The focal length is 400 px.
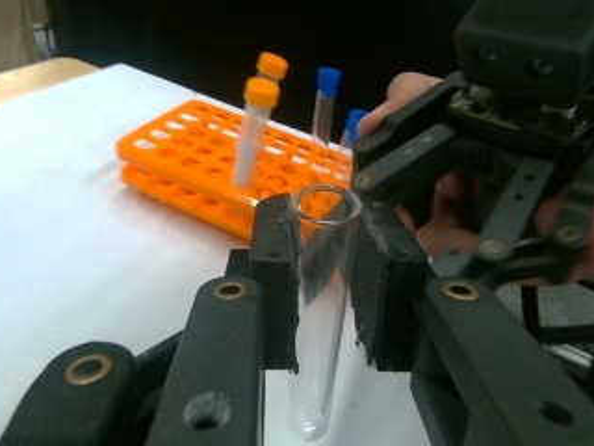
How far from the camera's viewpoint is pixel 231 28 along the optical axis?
111.8 cm

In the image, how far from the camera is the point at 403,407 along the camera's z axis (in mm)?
250

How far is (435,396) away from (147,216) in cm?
29.8

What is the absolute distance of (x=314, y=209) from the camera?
3.72 inches

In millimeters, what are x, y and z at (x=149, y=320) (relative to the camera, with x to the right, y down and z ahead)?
(-96, 63, 257)

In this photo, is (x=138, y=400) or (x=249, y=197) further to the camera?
(x=249, y=197)

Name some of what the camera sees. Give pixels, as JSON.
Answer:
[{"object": "clear glass test tube", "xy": [318, 314]}]

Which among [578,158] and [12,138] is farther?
[12,138]

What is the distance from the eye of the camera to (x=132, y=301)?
26.4 centimetres

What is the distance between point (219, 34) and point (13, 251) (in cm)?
103.7

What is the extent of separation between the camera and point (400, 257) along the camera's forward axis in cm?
8.1

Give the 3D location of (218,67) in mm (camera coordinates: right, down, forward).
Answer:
(-238, -465, 1197)

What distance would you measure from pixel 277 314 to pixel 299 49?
106.7 cm

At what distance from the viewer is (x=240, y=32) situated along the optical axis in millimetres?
1110

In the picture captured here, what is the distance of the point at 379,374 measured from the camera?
0.867ft

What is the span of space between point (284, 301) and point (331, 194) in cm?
2.9

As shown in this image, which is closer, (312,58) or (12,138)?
(12,138)

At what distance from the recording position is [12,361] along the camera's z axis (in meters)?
0.216
